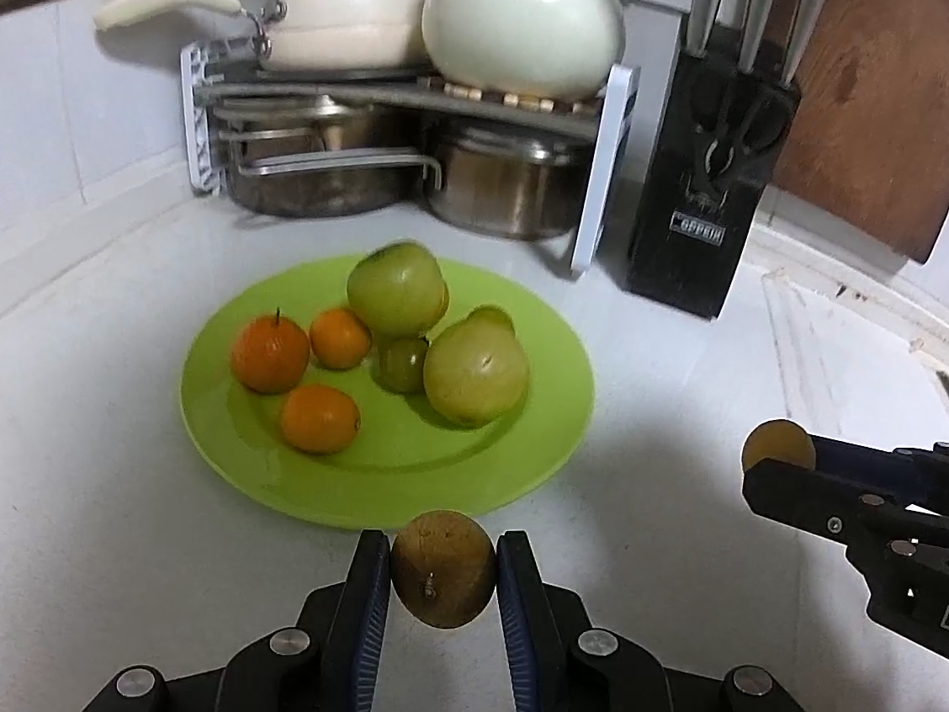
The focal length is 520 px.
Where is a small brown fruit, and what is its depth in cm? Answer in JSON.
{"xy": [444, 568], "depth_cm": 11.1}
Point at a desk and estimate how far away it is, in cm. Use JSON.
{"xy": [28, 558], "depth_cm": 17.8}
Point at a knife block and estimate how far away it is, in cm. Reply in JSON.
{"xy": [701, 213], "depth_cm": 32.7}
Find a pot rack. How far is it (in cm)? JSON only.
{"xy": [398, 95], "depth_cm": 33.2}
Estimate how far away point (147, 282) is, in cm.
35.1
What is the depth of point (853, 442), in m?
0.284
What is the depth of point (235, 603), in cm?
18.4
